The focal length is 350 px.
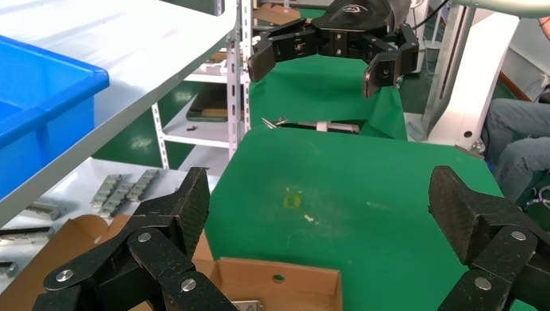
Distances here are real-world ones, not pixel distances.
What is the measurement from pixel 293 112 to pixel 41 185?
120.1cm

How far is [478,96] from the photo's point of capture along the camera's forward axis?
1734 millimetres

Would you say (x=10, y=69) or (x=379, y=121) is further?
(x=379, y=121)

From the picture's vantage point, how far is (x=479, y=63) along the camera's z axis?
1.648 metres

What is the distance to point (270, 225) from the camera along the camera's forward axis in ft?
2.074

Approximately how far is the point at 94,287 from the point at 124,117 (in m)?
0.339

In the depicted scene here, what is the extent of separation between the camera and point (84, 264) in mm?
101

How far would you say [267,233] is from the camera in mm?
618

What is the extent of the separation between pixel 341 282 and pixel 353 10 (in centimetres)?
35.4

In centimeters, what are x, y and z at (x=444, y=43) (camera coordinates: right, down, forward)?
(92.9, -61.4, 184.7)

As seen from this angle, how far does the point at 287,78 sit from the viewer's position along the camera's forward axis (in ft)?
4.431

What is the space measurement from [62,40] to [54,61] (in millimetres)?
248

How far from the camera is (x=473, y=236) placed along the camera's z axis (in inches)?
4.70

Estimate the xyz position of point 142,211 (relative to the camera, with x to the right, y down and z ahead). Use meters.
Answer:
(-0.047, 0.020, 0.126)

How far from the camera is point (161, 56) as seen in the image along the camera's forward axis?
1.780 feet

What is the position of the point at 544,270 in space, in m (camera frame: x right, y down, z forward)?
(0.075, 0.032, 0.092)

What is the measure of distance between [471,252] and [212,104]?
1.837 metres

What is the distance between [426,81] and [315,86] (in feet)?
7.850

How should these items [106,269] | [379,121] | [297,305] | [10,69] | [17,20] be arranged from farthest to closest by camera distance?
1. [379,121]
2. [17,20]
3. [297,305]
4. [10,69]
5. [106,269]

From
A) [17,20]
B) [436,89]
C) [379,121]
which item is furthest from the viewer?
[436,89]

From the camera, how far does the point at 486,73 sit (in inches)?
65.34

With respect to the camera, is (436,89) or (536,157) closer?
(536,157)

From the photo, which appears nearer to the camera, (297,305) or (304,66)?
(297,305)
